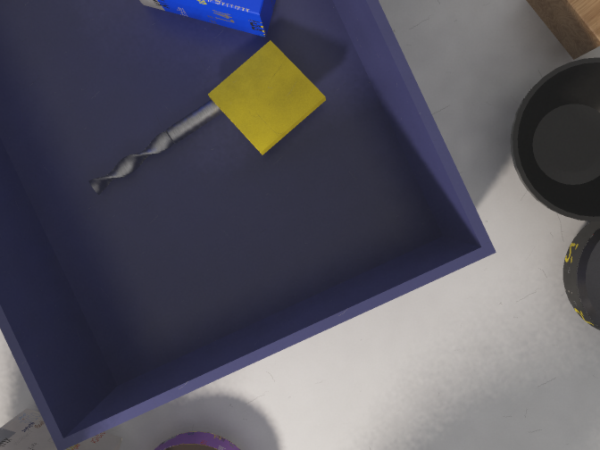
[request] Are the camera and the tile at pixel (267, 97) separated by more than 30cm? Format: JSON
[reply] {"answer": true}
[request] Are the camera and the bowl at pixel (592, 139) separated by more than 78cm? Format: JSON
[reply] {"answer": false}
[request] Are the camera and point (274, 212) separated by more than 90cm? Format: JSON
[reply] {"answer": false}
[request] Are the camera and point (413, 161) separated by more than 30cm? Format: JSON
[reply] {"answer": true}
[request] Are the camera and point (352, 42) separated by more than 40cm? Format: JSON
[reply] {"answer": true}
[request] Are the camera and point (219, 16) separated by more than 20cm? Format: JSON
[reply] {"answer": true}
[request] How far does point (439, 124) lie from the point of view of this shot in cm? Format: JSON
[reply] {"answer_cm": 52.2}
[request] Estimate the distance from the camera to point (18, 222). [cm] Format: JSON
[reply] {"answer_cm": 48.6}
